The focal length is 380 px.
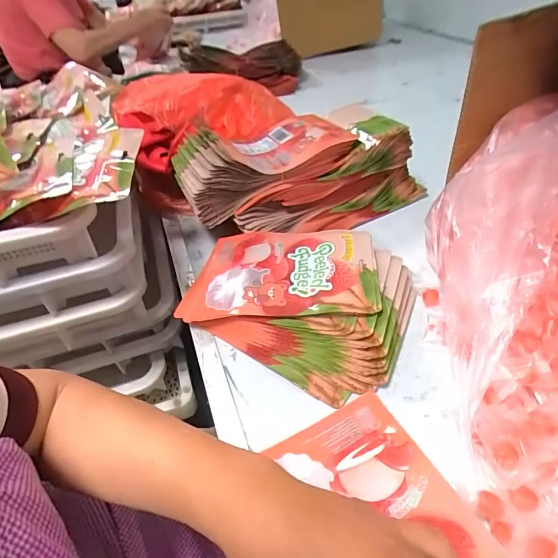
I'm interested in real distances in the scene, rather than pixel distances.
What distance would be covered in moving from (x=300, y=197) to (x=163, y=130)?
261 mm

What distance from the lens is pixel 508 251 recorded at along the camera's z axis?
0.359 meters

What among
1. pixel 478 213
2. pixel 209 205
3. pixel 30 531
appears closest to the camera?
pixel 30 531

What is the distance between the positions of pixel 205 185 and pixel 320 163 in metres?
0.171

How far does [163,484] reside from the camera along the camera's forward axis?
24.1 centimetres

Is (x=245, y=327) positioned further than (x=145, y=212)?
No

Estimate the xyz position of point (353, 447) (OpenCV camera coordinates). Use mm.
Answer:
(68, 153, 348)

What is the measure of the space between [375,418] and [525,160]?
0.297 meters

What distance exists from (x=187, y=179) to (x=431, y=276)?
1.214 feet

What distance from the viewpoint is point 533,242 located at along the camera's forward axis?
361 millimetres

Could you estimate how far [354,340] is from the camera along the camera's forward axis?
1.328ft

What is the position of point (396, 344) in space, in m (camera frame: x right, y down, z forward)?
(0.130, 0.072, 0.424)

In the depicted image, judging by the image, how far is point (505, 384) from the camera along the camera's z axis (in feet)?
1.137

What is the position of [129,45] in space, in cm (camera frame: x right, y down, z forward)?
(-49.2, -76.8, 126.2)

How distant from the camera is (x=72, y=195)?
39.1 centimetres

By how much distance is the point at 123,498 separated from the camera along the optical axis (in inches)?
10.34

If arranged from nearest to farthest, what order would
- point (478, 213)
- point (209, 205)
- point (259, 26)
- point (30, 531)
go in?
point (30, 531), point (478, 213), point (209, 205), point (259, 26)

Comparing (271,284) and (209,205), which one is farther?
(209,205)

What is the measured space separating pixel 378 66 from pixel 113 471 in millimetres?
1073

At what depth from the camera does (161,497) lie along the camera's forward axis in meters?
0.244

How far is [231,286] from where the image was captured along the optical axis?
0.472 meters

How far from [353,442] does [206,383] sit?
6.63 inches
